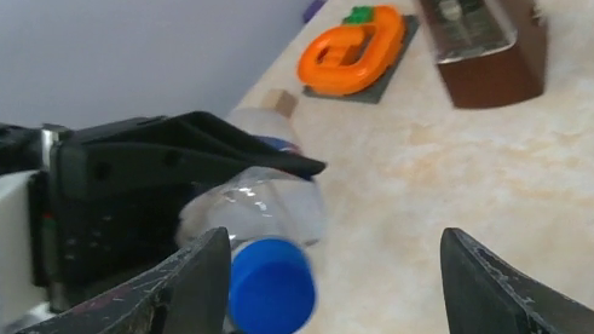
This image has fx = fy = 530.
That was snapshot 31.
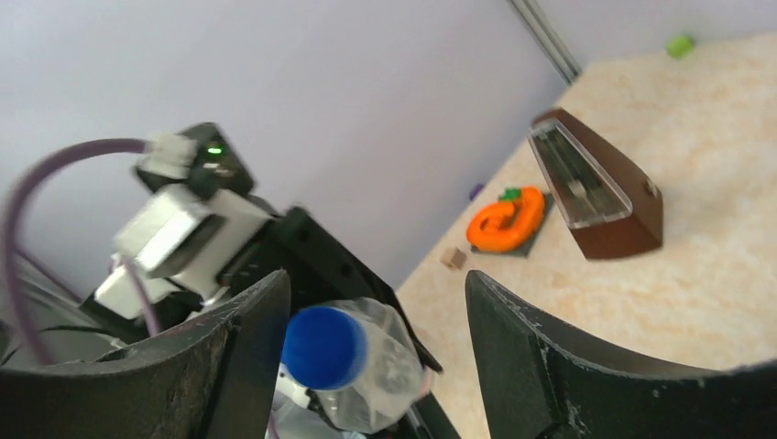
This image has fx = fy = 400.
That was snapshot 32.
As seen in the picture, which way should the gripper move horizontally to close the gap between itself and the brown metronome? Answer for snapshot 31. right
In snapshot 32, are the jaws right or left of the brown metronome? left
